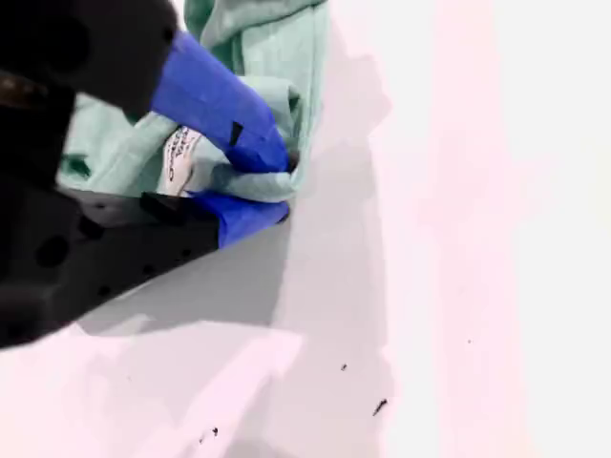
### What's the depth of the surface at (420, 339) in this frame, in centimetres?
Roughly 12.4 centimetres.

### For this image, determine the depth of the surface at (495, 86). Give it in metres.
Roughly 0.128 metres.

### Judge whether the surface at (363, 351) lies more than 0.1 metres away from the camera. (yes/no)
Yes.

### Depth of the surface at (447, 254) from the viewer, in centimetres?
Roughly 12.5 centimetres.

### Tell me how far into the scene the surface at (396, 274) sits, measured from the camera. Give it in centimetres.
Roughly 13.2 centimetres.

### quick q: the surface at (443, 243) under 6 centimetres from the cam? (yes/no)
No.

